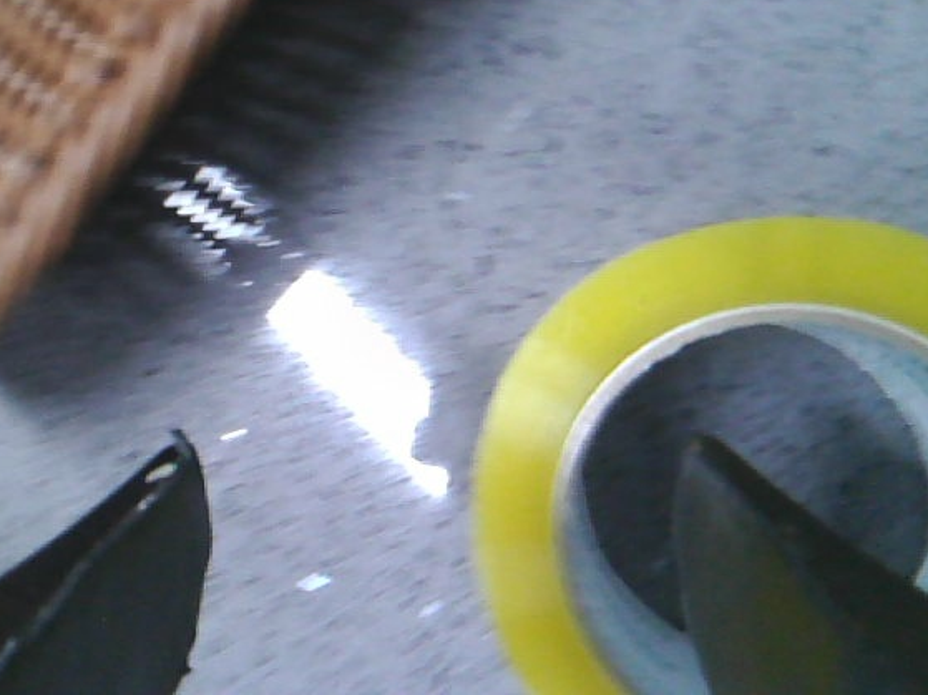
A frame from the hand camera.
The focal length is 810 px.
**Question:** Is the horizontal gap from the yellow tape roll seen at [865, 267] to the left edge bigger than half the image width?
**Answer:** Yes

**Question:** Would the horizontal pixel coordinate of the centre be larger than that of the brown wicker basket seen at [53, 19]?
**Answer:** Yes

